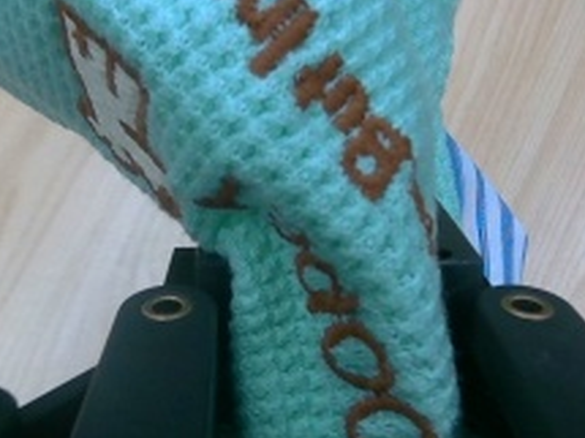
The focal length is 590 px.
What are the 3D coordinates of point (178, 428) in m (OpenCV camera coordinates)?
(-0.011, 0.020, 0.057)

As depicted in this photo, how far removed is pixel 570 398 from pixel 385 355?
20 millimetres

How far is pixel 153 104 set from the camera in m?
0.068

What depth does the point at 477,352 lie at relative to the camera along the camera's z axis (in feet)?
0.246

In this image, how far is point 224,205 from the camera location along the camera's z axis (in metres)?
0.073

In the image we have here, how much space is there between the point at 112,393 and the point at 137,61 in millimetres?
36

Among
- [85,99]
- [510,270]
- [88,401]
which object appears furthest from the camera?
[510,270]

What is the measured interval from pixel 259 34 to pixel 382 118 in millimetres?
16

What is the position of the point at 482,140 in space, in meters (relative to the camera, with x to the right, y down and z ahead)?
(0.080, -0.033, 0.251)

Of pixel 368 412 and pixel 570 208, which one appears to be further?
pixel 570 208

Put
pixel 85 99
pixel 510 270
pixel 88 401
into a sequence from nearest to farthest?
pixel 88 401 < pixel 85 99 < pixel 510 270

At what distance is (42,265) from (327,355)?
0.199 m

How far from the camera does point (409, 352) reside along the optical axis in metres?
0.070

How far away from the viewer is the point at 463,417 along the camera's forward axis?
7.5 cm

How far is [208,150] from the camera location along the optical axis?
6.6 cm

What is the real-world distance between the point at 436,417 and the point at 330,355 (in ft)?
0.049

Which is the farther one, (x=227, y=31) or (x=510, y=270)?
(x=510, y=270)

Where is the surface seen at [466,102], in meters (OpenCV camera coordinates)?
(0.075, -0.050, 0.258)

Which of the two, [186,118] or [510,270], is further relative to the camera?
[510,270]

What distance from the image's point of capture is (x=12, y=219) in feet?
0.810

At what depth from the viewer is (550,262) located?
23.2 cm

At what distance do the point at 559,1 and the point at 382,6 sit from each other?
249 millimetres

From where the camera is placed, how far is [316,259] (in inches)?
2.75
